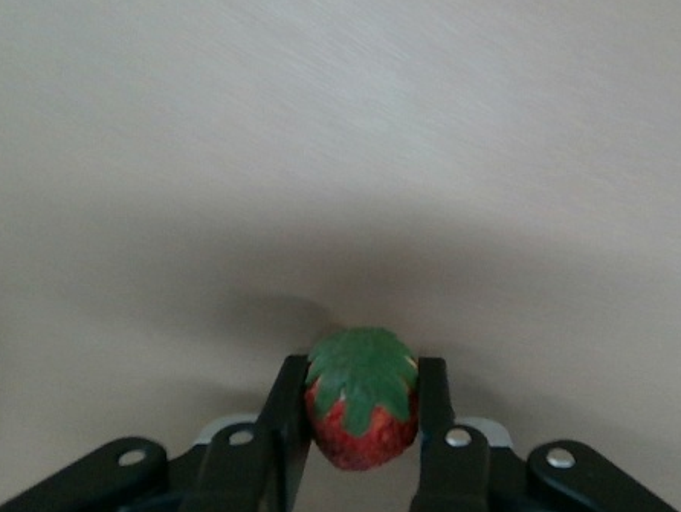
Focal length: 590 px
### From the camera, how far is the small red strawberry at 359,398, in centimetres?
approximately 13.0 centimetres

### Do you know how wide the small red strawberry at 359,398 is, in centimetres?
approximately 2.5 centimetres

